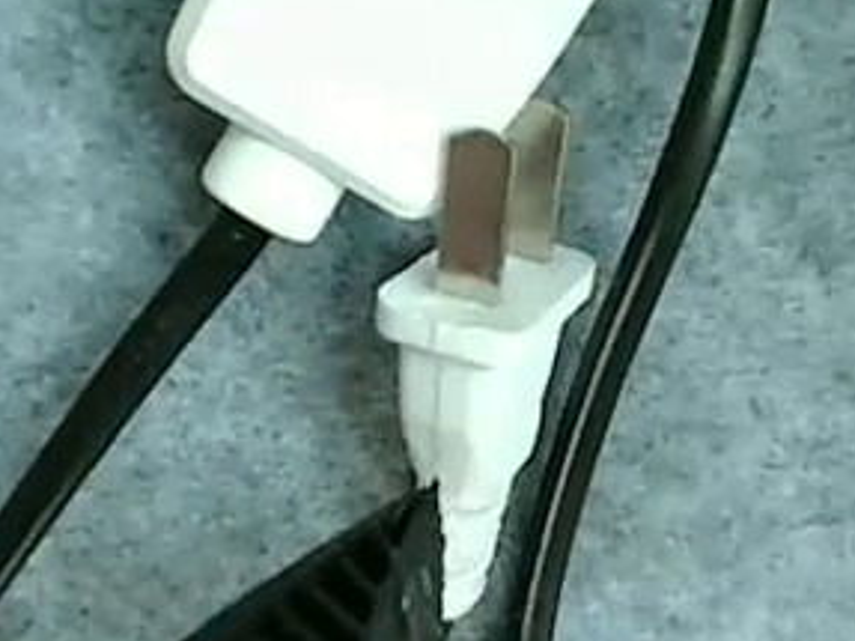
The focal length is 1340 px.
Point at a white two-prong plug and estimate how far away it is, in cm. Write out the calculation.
Location: (478, 311)
Endpoints: (376, 318), (547, 380)
Apparent span = √((547 − 376)² + (380 − 318)²) = 182 px
Physical span ≈ 1.6 cm
Distance from the camera = focal length × physical span ÷ apparent span = 1340 × 1.6 ÷ 182 = 11.8 cm
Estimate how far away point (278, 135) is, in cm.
11.1
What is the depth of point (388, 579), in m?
0.11
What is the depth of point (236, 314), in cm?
13.5
